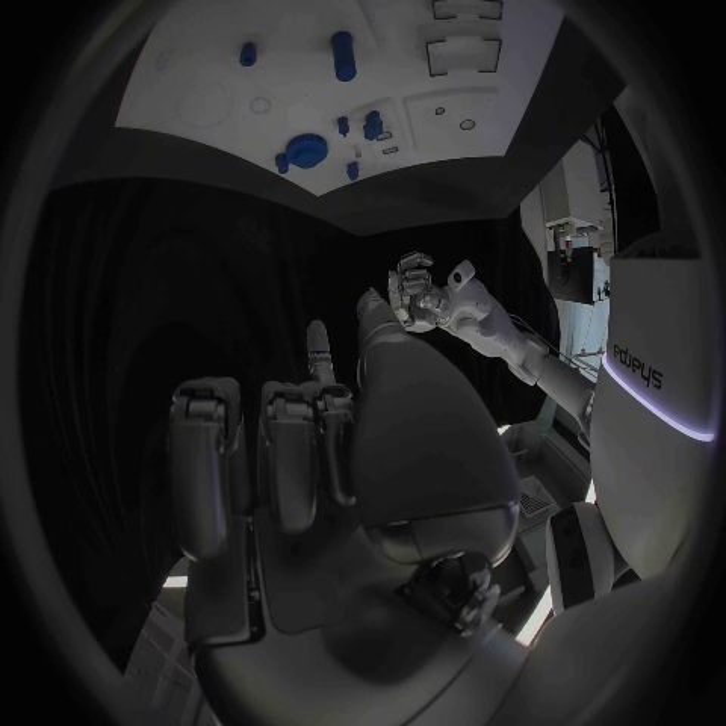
(1) Okay, the surface at (477, 158) versus the surface at (487, 238): which one's closer to the camera? Reply in plain English.
Solution: The surface at (477, 158), it seems.
(2) How far is the surface at (487, 238) from the surface at (477, 171) (m)? Reply in plain English.
Solution: They're about 0.98 meters apart.
(3) The surface at (504, 397) is less than 0.9 meters from camera, true? True or false?
Solution: False.
(4) Camera-to-surface at (245, 188) range (m)? Reply in plain English.
Solution: I'd say 0.30 meters.
(5) Tell me the distance from the viewpoint to the surface at (356, 158). Use m. Reply in plain English.
Solution: 0.28 meters or so.
(6) Quick check: how far is the surface at (486, 198) from the surface at (356, 158) (m)? Reply in plain English.
Solution: Roughly 0.39 meters.
(7) Which sits in front relative to the camera, the surface at (486, 198) or the surface at (477, 171)? Reply in plain English.
Solution: Closer: the surface at (477, 171)
(8) Compute the norm of the vector from the surface at (477, 158) to the surface at (504, 397). Use m. Reply in plain English.
Solution: Straight line: 1.33 meters.
